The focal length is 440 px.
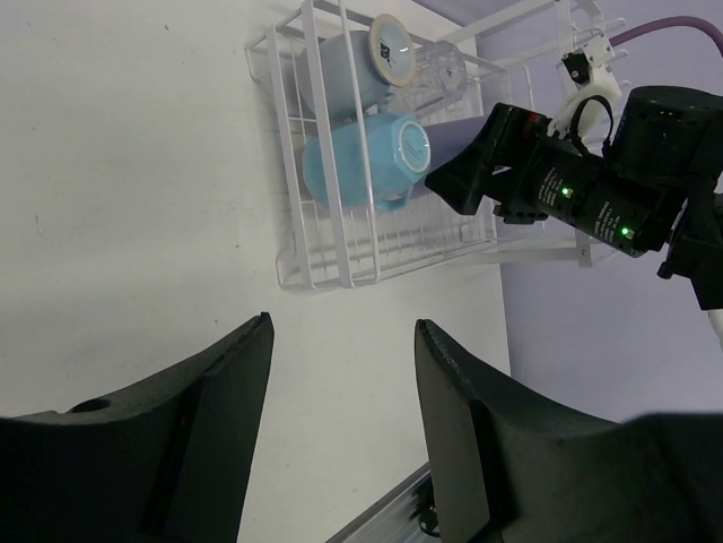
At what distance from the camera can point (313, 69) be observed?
0.393m

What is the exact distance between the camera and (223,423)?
9.9 centimetres

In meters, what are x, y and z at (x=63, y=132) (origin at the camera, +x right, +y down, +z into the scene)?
(-0.226, -0.108, 0.334)

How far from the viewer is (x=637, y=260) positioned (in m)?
0.738

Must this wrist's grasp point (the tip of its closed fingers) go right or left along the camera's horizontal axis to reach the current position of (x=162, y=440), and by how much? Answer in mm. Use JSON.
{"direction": "left", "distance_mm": 25}

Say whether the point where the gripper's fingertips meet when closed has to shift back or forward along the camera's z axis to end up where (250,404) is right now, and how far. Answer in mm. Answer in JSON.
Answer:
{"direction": "back", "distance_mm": 28}

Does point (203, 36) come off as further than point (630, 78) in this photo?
No

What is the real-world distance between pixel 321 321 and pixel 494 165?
25.7 cm

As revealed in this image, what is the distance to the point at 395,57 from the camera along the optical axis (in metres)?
0.420

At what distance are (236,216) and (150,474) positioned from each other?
0.395 m

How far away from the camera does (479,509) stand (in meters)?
0.071

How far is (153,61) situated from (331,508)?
0.503 meters

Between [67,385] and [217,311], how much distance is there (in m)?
0.134

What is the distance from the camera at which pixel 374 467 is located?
1.881ft

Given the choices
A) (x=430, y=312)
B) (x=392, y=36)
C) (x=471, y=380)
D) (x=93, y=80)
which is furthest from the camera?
(x=430, y=312)

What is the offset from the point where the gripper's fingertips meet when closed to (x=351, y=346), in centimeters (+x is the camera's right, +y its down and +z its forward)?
(-0.4, 7.2, 40.2)

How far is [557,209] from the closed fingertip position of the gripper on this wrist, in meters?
0.283

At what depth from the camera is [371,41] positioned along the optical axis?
38.7 cm

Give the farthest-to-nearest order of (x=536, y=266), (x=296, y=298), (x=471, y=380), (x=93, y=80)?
(x=536, y=266) → (x=296, y=298) → (x=93, y=80) → (x=471, y=380)

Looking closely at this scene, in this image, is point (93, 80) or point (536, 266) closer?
point (93, 80)

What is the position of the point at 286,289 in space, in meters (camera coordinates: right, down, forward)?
(-0.080, 0.016, 0.483)

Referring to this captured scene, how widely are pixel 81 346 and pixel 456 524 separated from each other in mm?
342

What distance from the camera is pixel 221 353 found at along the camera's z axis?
106 mm

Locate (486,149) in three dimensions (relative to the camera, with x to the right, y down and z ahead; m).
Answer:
(0.110, -0.108, 0.383)

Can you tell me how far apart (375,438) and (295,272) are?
25.1cm

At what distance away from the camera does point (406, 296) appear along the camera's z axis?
63.6 centimetres
